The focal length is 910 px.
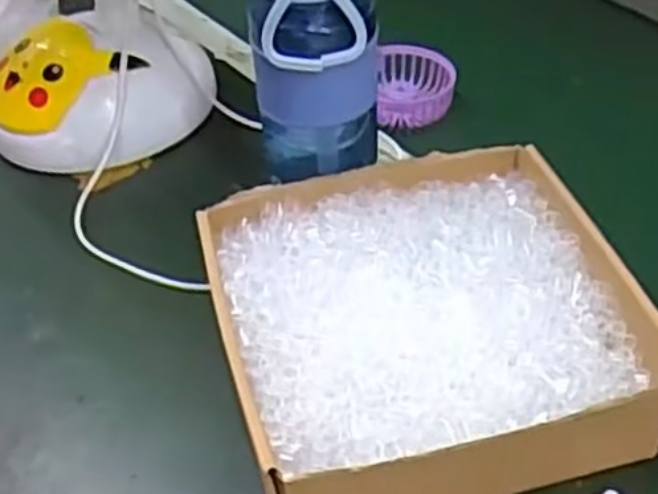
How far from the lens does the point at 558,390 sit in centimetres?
44.1

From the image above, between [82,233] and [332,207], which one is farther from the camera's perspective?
[82,233]

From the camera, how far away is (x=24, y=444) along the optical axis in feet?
1.638

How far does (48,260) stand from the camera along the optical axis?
603 millimetres

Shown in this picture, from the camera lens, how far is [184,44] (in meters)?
0.708

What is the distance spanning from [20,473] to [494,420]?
251 millimetres

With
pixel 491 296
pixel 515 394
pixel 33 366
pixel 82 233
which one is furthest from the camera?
pixel 82 233

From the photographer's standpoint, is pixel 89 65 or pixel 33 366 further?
pixel 89 65

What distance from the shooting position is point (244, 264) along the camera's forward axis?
0.503m

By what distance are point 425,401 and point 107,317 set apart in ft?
0.740

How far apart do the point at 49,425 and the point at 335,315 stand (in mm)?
174

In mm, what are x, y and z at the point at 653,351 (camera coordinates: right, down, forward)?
(163, 53, 451)

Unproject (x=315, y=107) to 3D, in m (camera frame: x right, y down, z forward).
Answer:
(-0.008, -0.083, 0.546)

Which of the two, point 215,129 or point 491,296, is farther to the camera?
point 215,129

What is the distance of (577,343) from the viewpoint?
46.4cm

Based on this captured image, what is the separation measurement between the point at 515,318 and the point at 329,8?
0.197m

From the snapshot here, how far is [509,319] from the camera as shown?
0.473 m

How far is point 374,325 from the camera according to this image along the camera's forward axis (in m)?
0.471

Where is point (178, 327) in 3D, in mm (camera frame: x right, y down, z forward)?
(-92, 49, 555)

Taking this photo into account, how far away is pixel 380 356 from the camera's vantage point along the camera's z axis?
0.458 metres

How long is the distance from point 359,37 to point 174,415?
234 millimetres

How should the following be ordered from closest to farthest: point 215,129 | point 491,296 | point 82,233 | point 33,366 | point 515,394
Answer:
point 515,394 → point 491,296 → point 33,366 → point 82,233 → point 215,129

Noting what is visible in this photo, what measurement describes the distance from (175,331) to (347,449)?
0.169 metres
